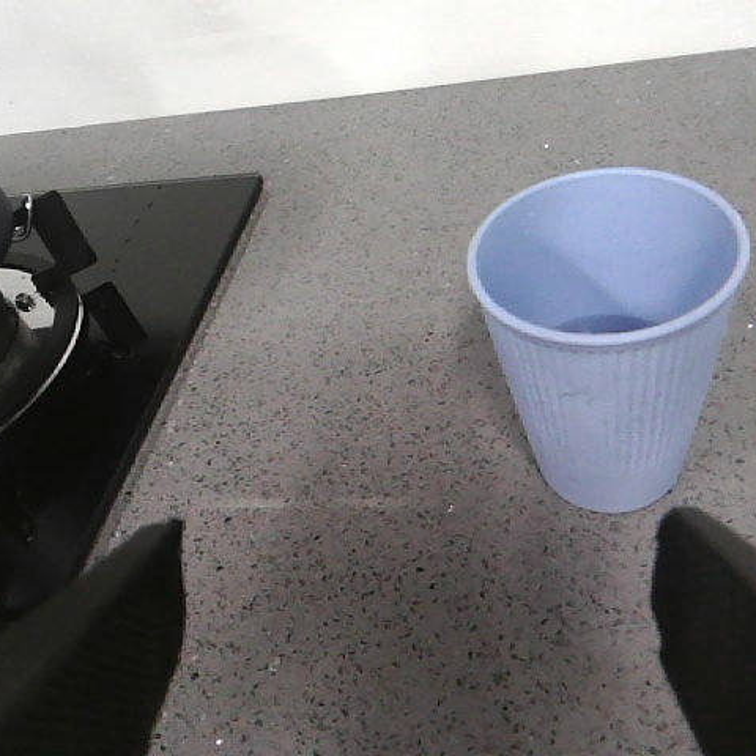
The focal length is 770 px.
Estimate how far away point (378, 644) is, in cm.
27.4
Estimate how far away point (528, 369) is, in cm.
23.2
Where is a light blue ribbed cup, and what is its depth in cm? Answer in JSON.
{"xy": [608, 271], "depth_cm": 27.8}
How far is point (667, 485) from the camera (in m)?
0.28
